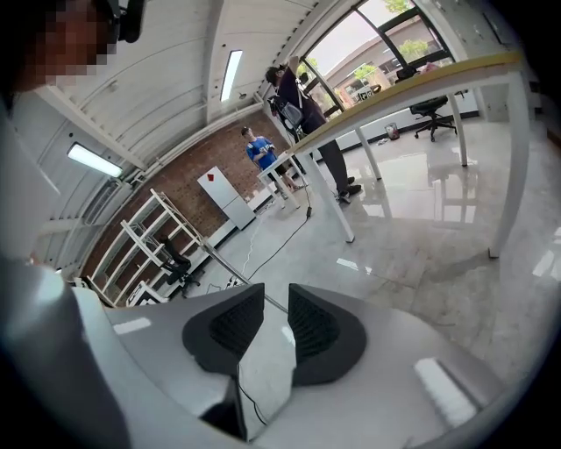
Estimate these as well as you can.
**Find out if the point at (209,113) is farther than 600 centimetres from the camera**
no

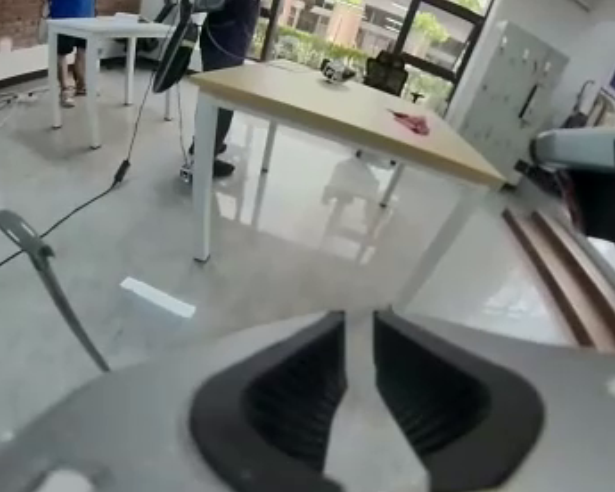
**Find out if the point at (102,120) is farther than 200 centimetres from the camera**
no

